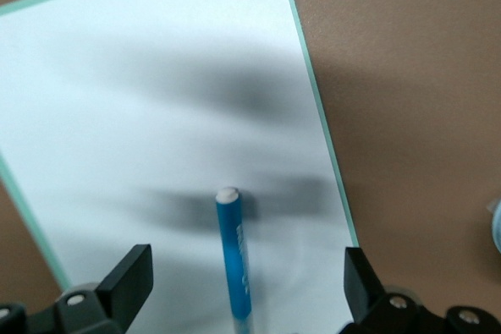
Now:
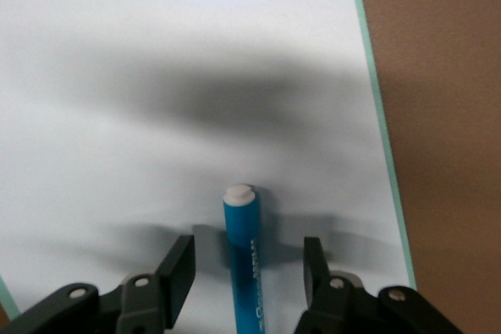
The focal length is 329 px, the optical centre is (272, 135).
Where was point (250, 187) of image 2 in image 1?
[235, 189]
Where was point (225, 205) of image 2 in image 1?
[216, 202]
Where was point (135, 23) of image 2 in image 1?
[148, 75]
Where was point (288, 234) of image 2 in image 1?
[263, 223]
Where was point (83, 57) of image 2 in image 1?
[111, 100]
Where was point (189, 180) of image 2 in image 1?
[190, 185]
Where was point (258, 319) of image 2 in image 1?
[244, 285]
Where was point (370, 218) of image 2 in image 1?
[323, 210]
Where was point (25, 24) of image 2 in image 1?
[71, 78]
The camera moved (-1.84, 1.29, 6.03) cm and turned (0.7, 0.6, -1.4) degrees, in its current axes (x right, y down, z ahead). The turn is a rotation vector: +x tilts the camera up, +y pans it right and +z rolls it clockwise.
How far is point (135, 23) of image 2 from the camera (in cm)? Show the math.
In image 1: (148, 75)
Lens distortion: small
Without the rotation = (148, 75) rotated by (-0.7, -0.6, 1.4) degrees = (146, 76)
Shift in y = 76 - 23 = 53 px
Pixels from centre = 76 - 135 = -59 px
Depth = (focal length * move down - pixels from centre * move ahead) / shift = (329 * 1.29 - (-59) * 6.03) / 53 = (424.41 - (-355.77)) / 53 = 780.18 / 53 = 14.7 cm
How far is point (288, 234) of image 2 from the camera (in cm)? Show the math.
In image 1: (263, 223)
Lens distortion: small
Without the rotation = (263, 223) rotated by (-0.7, -0.6, 1.4) degrees = (257, 227)
Shift in x = 257 - 288 = -31 px
Pixels from centre = 257 - 272 = -15 px
Depth = (focal length * move right - pixels from centre * move ahead) / shift = (329 * (-1.84) - (-15) * 6.03) / (-31) = (-605.36 - (-90.45)) / (-31) = -514.91 / (-31) = 16.6 cm
